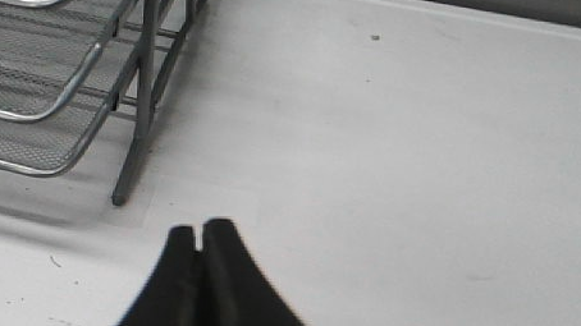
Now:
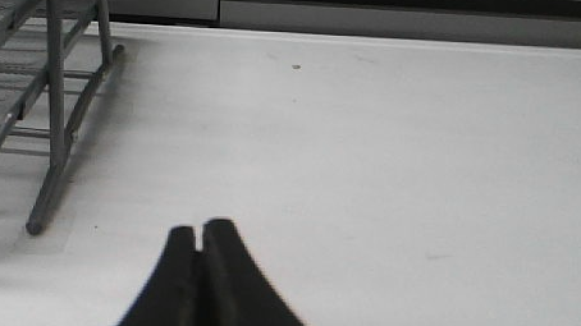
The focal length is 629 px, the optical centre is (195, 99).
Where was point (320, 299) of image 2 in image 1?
[365, 306]
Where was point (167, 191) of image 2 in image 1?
[237, 172]
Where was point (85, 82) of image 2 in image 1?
[170, 42]
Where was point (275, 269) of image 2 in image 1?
[328, 269]
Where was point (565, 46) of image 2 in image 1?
out of view
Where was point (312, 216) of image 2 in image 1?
[369, 217]
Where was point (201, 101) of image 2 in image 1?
[277, 70]
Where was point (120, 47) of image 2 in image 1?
out of view
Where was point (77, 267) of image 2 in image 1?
[154, 244]
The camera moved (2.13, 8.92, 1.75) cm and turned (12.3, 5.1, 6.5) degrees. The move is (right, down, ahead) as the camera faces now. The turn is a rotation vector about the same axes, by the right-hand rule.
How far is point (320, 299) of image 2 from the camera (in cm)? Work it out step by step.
Match in image 1: (365, 306)
Lens distortion: small
With the camera's turn undone = (365, 306) rotated by (-12.3, -5.1, -6.5) degrees = (351, 443)
Disparity in y = 443 - 299 = 144 px
Pixels from centre = 443 - 99 = 344 px
Depth = (focal length · move down - pixels from centre · move ahead) / disparity = (629 · 8.92 - 344 · 1.75) / 144 = (5610.68 - 602) / 144 = 5008.68 / 144 = 34.8 cm
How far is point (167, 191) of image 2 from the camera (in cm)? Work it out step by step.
Match in image 1: (237, 172)
Lens distortion: small
With the camera's turn undone = (237, 172) rotated by (-12.3, -5.1, -6.5) degrees = (198, 312)
Disparity in y = 312 - 191 = 121 px
Pixels from centre = 312 - 99 = 213 px
Depth = (focal length · move down - pixels from centre · move ahead) / disparity = (629 · 8.92 - 213 · 1.75) / 121 = (5610.68 - 372.75) / 121 = 5237.93 / 121 = 43.3 cm
